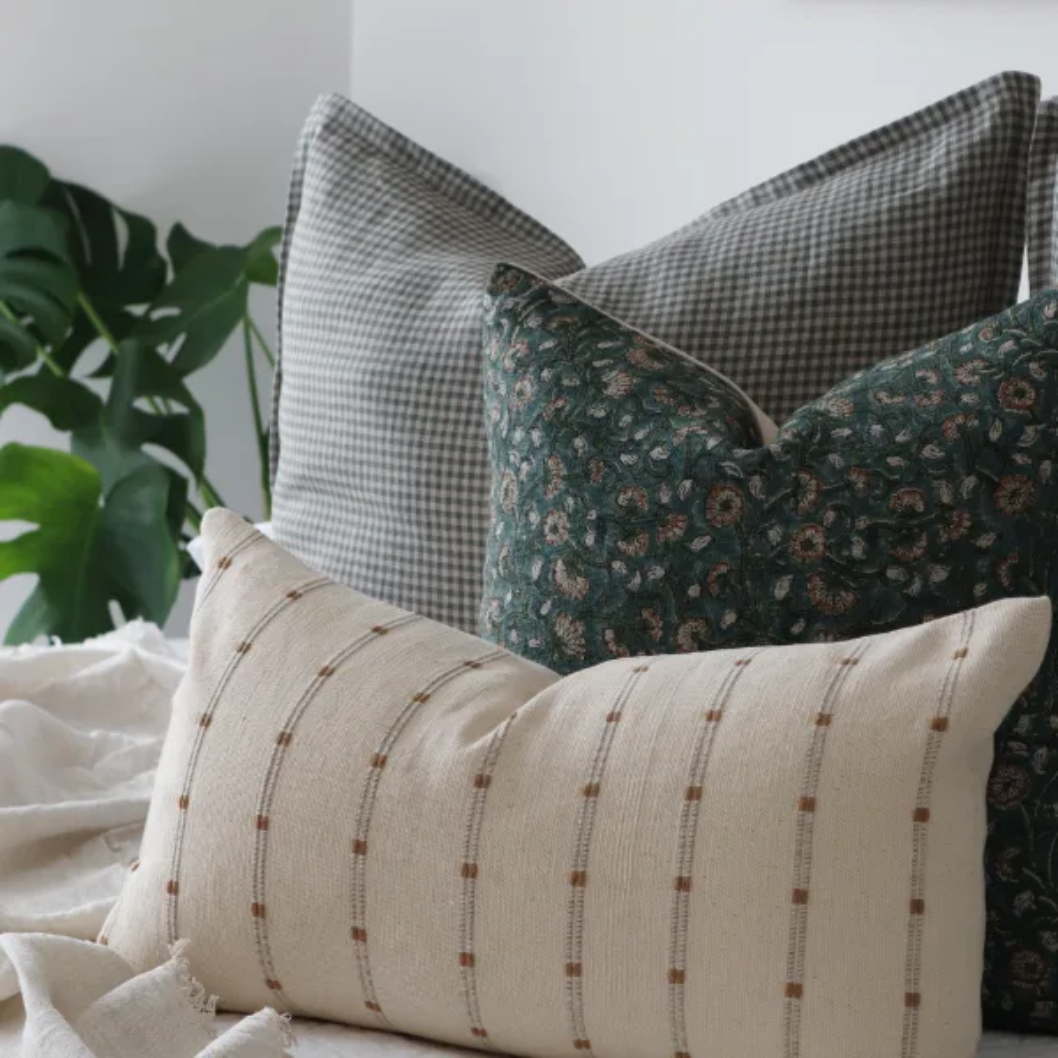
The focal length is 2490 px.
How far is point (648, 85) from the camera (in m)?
2.558
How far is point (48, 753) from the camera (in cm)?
181.6
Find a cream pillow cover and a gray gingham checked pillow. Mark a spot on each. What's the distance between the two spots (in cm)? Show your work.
Cream pillow cover: pixel (575, 827), depth ≈ 134.3 cm
Gray gingham checked pillow: pixel (690, 291), depth ≈ 173.6 cm
Gap in the image plane ≈ 33.8 cm
Depth gap = 173.6 - 134.3 = 39.3 cm
Distance = √(gap in the image plane² + depth gap²) = √(33.8² + 39.3²) = 51.8 cm
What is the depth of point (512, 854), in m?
1.350
